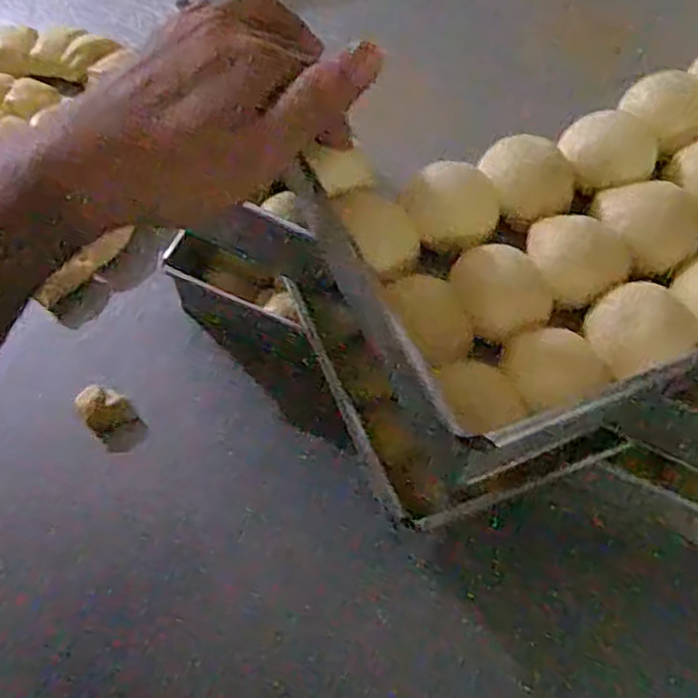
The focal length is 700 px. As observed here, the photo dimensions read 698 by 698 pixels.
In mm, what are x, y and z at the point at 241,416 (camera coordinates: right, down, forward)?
(-80, 50, 517)

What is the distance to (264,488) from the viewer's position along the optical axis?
1.658 feet

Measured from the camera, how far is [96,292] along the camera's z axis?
54.4cm

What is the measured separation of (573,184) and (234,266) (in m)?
0.265

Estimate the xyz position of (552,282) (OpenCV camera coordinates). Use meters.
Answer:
(0.087, -0.029, 0.306)

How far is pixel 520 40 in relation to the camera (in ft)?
1.700

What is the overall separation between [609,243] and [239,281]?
0.290m

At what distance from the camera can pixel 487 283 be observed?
0.970 feet

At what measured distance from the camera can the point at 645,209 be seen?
319mm

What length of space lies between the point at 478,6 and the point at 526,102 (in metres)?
0.077

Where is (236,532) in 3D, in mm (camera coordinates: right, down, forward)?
(-79, 129, 493)

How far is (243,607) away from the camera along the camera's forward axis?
0.470m

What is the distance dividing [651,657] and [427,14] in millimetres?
436

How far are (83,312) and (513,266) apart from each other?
360 millimetres

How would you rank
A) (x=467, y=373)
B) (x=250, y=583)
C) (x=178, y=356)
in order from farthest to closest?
1. (x=178, y=356)
2. (x=250, y=583)
3. (x=467, y=373)

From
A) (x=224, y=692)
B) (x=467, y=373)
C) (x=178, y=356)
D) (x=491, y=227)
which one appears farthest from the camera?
(x=178, y=356)

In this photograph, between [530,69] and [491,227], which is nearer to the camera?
[491,227]

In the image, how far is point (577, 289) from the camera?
306mm

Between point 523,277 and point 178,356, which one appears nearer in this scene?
point 523,277

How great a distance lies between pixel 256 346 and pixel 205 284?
0.060 m

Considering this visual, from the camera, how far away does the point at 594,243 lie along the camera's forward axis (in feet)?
1.011

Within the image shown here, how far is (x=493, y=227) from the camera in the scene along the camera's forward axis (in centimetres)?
32.1

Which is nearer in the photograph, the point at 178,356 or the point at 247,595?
the point at 247,595
